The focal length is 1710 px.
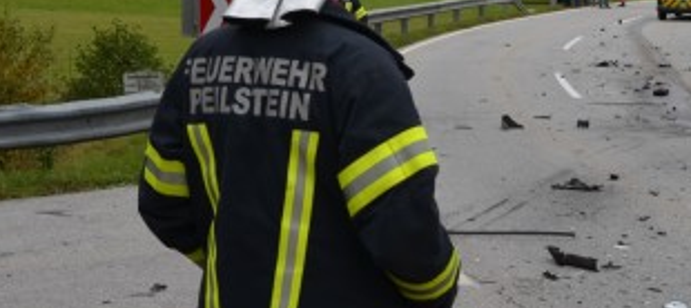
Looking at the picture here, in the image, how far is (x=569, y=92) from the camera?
2368 centimetres

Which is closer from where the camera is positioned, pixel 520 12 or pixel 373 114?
pixel 373 114

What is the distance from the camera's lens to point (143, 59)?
2149cm

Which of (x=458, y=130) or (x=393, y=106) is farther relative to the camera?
(x=458, y=130)

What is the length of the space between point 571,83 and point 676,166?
9832 millimetres

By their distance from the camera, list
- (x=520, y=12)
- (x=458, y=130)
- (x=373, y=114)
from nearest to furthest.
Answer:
(x=373, y=114)
(x=458, y=130)
(x=520, y=12)

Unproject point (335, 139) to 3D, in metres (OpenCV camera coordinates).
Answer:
(-0.02, -0.03, 3.27)

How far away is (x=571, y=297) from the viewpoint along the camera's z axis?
29.8ft

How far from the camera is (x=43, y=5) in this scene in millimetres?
52104

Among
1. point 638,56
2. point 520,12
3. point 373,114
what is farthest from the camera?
point 520,12

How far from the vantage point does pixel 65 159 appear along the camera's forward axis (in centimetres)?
1834

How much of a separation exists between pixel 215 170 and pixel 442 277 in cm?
52

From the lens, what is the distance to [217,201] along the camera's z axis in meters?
3.48

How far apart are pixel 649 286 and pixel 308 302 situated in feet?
20.9

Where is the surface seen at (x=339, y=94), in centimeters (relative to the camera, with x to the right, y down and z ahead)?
(-1, -11, 325)

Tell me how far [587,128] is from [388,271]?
15865 mm

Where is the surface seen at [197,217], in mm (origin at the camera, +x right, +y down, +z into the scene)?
(-314, 135, 3679)

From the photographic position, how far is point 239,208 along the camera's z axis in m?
3.38

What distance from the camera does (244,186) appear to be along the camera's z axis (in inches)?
133

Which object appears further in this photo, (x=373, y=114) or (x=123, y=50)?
(x=123, y=50)

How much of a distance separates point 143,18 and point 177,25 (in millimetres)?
2675

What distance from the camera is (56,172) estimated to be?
14.9m

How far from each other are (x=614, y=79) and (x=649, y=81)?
2.51 ft
